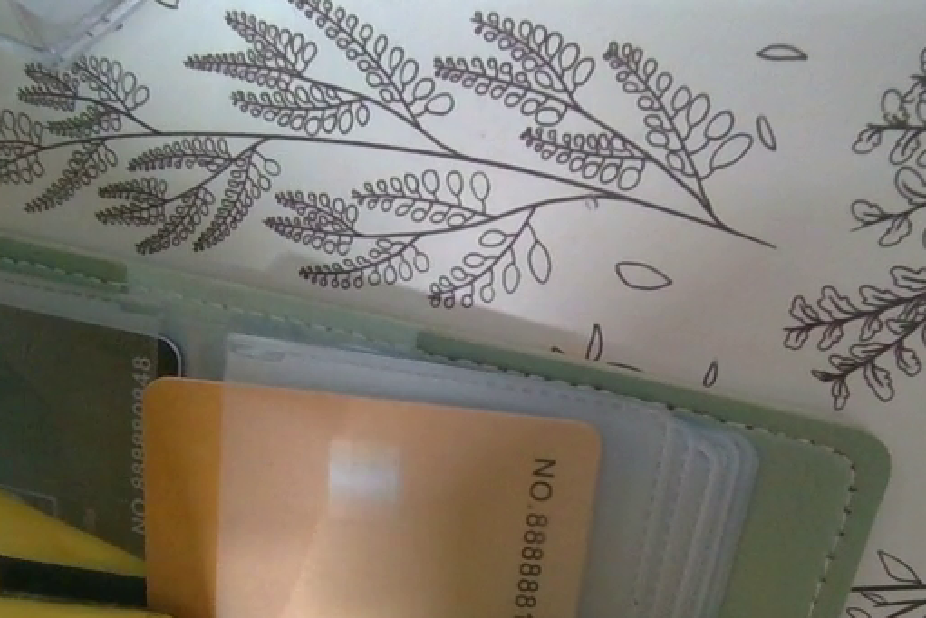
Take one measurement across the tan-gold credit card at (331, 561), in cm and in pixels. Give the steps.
Real span ≈ 5.4 cm
Edges: (149, 564), (586, 558)
Apparent span = √((586 − 149)² + (564 − 558)²) = 437 px
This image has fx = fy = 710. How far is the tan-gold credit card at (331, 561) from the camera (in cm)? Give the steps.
Distance = focal length × real span ÷ apparent span = 710 × 5.4 ÷ 437 = 8.8 cm
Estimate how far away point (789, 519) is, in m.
0.084
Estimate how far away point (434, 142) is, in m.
0.086
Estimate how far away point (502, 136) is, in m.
0.084
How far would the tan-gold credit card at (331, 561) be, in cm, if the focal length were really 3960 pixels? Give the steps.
Distance = focal length × real span ÷ apparent span = 3960 × 5.4 ÷ 437 = 48.9 cm
